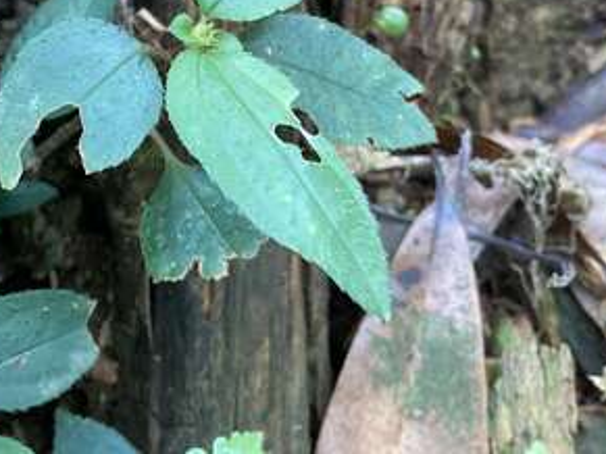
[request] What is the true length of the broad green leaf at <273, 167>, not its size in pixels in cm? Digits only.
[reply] 5.4
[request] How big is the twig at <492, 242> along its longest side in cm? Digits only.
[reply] 4.6
